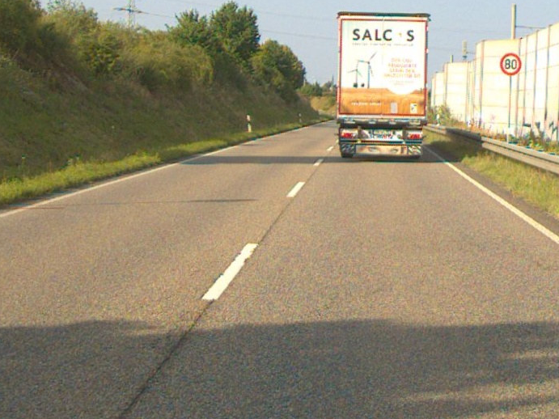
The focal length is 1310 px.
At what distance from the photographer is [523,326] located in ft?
30.8

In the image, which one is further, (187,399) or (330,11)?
(330,11)

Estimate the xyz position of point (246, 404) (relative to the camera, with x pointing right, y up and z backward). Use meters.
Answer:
(-0.16, -0.95, -6.84)

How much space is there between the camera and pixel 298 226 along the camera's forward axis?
16951mm

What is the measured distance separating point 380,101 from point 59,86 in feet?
48.1

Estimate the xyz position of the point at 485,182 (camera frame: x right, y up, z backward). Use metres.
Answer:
(4.29, 0.53, -27.02)

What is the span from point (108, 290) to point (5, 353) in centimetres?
282

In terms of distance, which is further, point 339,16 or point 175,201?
point 339,16

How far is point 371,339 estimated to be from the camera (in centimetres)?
880

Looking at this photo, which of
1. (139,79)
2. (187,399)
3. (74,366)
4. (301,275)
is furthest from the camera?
(139,79)

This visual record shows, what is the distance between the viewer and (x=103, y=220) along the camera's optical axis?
1760 cm

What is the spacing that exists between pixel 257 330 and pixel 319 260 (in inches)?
163

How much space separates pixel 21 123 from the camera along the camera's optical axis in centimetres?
3578

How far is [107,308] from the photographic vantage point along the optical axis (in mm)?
10094

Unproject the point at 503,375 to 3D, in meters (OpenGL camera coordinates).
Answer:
(1.28, -0.91, -7.49)

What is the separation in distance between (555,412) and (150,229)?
10.3m

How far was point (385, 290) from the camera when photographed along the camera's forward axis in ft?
36.2

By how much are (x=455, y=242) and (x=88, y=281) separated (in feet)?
16.4

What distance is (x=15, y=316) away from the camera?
976 cm

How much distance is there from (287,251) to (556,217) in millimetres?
5822

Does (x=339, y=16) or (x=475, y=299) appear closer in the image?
(x=475, y=299)

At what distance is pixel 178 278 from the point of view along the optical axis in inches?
468

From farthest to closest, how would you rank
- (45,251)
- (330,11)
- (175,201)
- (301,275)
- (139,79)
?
(139,79)
(330,11)
(175,201)
(45,251)
(301,275)
